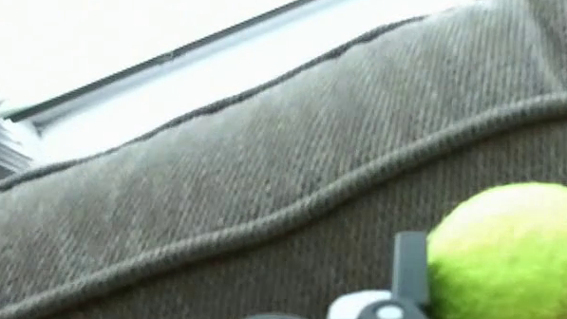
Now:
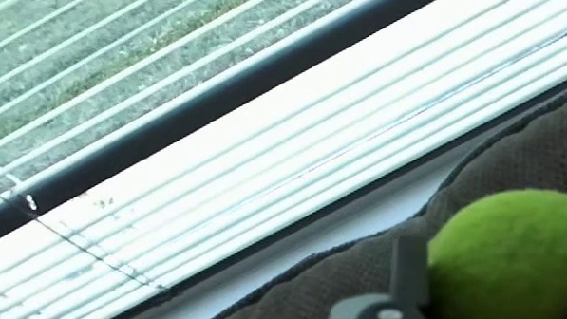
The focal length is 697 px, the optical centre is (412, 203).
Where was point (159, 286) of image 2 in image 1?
[163, 50]
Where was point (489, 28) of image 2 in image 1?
out of view
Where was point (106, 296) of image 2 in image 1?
[109, 51]
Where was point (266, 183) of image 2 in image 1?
out of view
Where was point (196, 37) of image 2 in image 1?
out of view
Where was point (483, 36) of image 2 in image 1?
out of view
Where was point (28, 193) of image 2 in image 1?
out of view
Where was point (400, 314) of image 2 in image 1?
on the gripper
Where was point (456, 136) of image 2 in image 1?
out of view
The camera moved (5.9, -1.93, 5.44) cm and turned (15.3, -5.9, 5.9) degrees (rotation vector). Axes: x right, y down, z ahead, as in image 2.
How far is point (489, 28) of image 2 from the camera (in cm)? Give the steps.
Same point in image 1: out of view, so can't triangulate
Depth ≈ 53.2 cm
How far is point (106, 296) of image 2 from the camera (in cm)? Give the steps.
Same point in image 1: (109, 51)
Lens distortion: small
Without the rotation = (109, 51) rotated by (-15.3, 5.9, -5.9) degrees = (191, 268)
Shift in x = 191 - 106 = 85 px
Pixels from centre = 191 - 412 = -221 px
Depth = (focal length * move right - pixels from centre * move ahead) / shift = (697 * 5.9 - (-221) * 5.44) / 85 = (4112.3 - (-1202.24)) / 85 = 5314.54 / 85 = 62.5 cm
